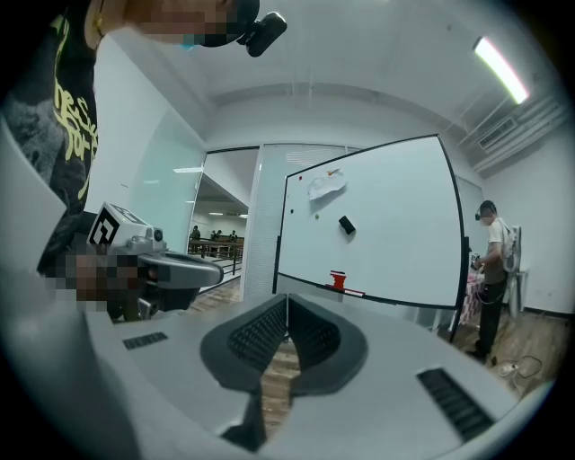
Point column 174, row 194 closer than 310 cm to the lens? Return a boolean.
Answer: True
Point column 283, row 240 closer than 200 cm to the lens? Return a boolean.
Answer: True
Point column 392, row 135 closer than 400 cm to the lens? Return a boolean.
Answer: True
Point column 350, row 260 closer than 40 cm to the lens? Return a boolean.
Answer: False
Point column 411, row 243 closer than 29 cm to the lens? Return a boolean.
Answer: False
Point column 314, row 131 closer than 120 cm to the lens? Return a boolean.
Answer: False
